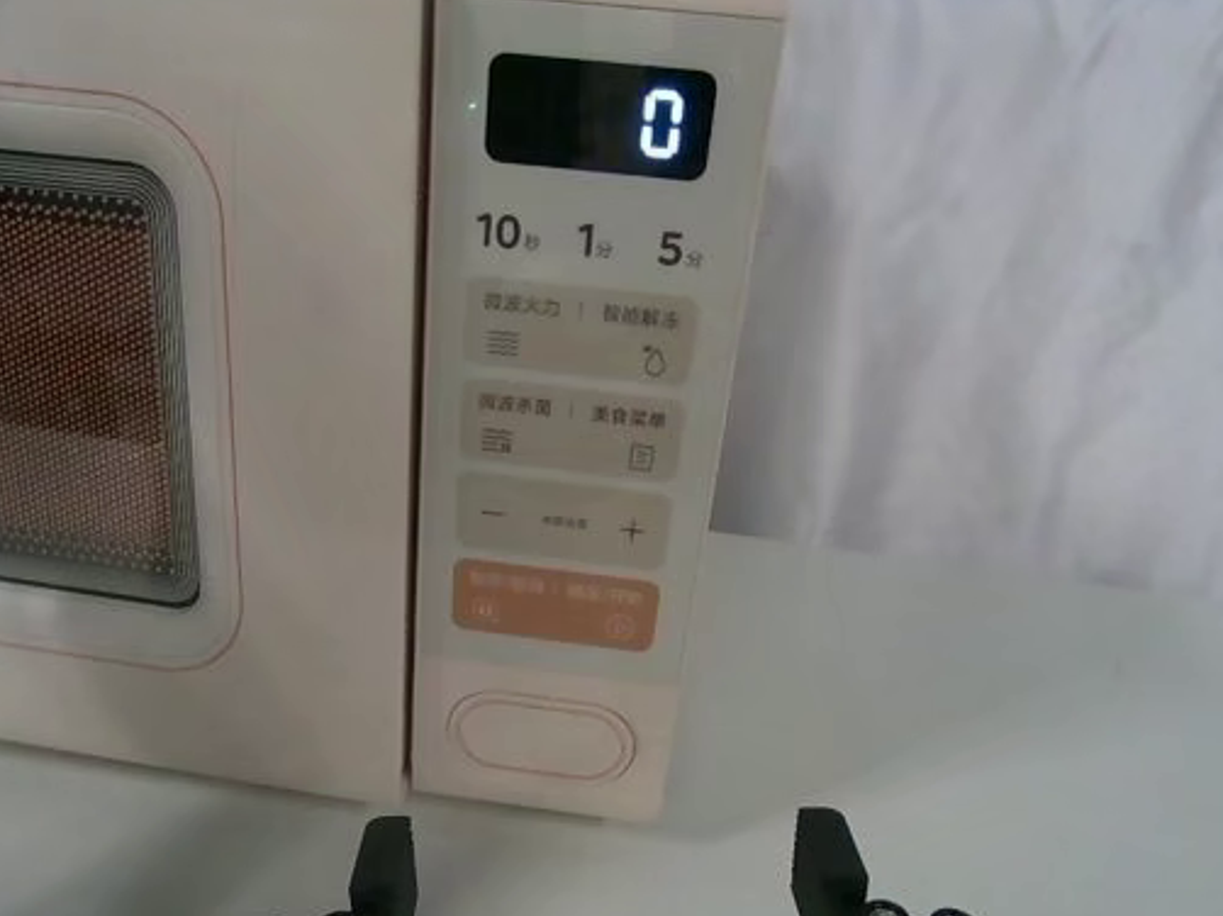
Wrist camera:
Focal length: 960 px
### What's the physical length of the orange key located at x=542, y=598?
It comes to about 5.9 centimetres.

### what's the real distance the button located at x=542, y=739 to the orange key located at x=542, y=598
roughly 4.9 centimetres

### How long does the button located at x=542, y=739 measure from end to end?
Around 5.8 centimetres long.

